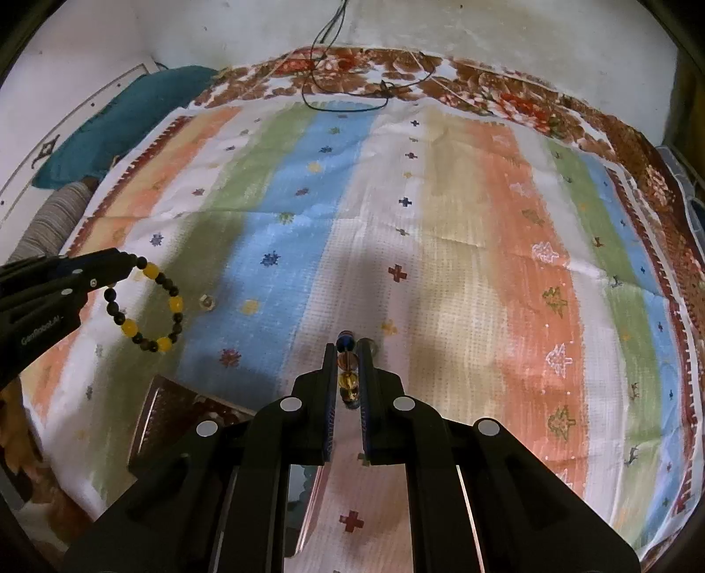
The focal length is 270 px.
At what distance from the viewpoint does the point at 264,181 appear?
36.3 centimetres

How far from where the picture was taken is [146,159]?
0.469m

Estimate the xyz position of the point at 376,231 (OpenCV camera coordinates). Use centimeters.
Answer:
(2.8, -6.3, 29.6)

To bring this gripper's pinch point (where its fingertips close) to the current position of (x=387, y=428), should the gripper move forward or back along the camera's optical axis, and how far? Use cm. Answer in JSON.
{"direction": "back", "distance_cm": 5.7}

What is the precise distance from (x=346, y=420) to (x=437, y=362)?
0.300ft

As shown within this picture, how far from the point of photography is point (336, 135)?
1.382 ft

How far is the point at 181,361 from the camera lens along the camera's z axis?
0.226 metres

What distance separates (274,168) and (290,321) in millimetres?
259

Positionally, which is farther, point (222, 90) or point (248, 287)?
point (222, 90)

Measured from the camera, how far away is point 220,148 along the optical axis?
16.94 inches

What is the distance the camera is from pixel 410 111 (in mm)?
464

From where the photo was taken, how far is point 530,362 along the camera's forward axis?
21.4 cm

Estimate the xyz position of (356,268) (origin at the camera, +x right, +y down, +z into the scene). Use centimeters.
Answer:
(0.5, -2.0, 27.3)

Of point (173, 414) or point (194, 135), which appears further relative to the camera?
point (194, 135)

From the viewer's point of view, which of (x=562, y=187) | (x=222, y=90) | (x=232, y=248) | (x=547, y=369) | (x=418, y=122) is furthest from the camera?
(x=222, y=90)

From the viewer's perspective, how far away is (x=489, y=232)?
0.961 ft

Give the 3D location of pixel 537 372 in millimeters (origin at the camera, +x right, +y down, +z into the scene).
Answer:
(180, 81, 208)

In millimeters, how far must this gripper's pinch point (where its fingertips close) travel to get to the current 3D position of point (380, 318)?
117

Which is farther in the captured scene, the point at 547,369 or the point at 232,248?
the point at 232,248

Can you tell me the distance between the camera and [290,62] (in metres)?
0.625

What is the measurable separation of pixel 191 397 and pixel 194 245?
218mm

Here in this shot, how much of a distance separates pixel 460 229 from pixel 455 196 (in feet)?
0.204

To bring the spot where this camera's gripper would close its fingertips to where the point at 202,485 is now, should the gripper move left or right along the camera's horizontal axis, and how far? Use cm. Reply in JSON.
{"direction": "left", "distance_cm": 3.6}

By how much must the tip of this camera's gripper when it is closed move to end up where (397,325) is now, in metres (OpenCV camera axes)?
(0.040, -0.003, 0.109)

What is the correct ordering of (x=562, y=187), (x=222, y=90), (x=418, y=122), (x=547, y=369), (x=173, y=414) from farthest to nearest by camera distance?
1. (x=222, y=90)
2. (x=418, y=122)
3. (x=562, y=187)
4. (x=547, y=369)
5. (x=173, y=414)

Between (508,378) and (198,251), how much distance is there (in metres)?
0.371

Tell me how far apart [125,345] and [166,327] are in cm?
6.8
